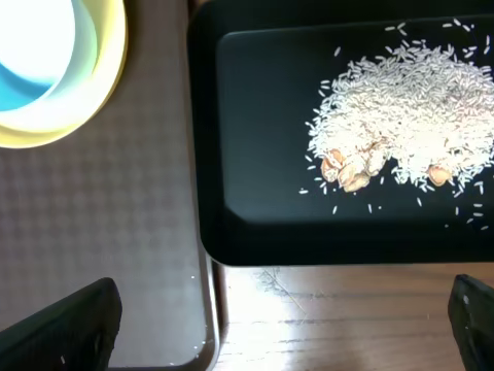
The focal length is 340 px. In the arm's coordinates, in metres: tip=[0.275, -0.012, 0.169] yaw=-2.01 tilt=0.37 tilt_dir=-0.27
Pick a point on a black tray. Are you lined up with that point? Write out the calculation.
Black tray: at (263, 44)
Spot straight below the gripper: (293, 212)
Error right in the image ≈ -0.024 m
Error up in the image ≈ 0.133 m
Image right, in the arm's axes = (cos(yaw), sin(yaw)) = (cos(-2.01), sin(-2.01)) = (-0.425, -0.905)
Image up, in the arm's axes = (-sin(yaw), cos(yaw)) = (0.905, -0.425)
Move = error right · image right + error up · image up = -0.024 · (-0.425, -0.905) + 0.133 · (0.905, -0.425) = (0.131, -0.035) m
Target = tip + move = (0.275, -0.012) + (0.131, -0.035) = (0.406, -0.047) m
Distance to move = √(0.131² + (-0.035)²) = 0.136 m
Lined up (within 0.02 m)? 0.136 ≥ 0.02, so no
